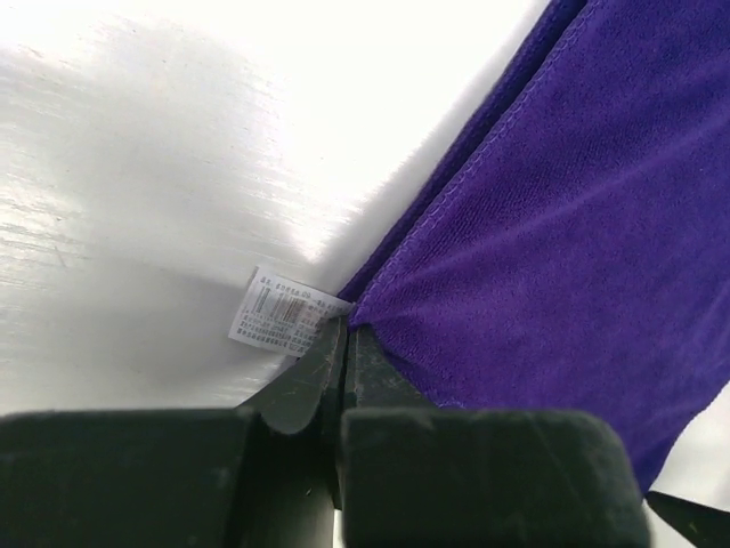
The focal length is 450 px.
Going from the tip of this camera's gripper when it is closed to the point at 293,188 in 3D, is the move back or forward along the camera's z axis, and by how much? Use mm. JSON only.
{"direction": "back", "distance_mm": 26}

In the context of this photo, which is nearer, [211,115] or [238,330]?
[211,115]

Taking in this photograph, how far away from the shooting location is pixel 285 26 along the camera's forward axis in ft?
0.351

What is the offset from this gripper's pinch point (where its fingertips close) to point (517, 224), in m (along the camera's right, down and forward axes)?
(0.057, -0.035, 0.004)

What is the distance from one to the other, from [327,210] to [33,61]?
0.240 feet

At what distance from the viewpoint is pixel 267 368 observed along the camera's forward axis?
0.462 feet

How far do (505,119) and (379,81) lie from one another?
4.4cm

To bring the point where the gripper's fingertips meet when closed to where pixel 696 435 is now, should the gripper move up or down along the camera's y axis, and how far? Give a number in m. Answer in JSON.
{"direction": "down", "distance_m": 0.096}

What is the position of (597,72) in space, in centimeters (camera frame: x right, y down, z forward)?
(7.5, -6.8, 14.4)

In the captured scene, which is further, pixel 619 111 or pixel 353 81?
pixel 619 111

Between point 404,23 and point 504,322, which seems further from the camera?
point 504,322

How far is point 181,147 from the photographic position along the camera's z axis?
0.351 feet

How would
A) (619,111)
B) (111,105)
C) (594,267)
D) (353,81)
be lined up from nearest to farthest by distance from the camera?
(111,105) < (353,81) < (619,111) < (594,267)

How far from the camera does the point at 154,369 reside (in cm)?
12.4

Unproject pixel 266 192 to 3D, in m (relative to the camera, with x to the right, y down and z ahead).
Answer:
(-0.027, -0.024, 0.120)

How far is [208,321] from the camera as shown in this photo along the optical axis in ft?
0.414

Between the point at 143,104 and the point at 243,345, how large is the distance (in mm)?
70

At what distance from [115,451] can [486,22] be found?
0.142 m

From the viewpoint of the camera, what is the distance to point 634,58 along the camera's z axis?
0.149m

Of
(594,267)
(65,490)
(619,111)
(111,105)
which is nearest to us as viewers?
(65,490)

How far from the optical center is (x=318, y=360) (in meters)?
0.105

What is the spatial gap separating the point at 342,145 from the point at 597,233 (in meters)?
0.114

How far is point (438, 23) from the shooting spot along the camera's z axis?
0.123m

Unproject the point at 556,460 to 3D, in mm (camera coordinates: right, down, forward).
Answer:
(13, 13, 31)

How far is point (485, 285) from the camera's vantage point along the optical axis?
0.520ft

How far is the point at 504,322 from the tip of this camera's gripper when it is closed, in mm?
62

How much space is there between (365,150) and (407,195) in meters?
0.021
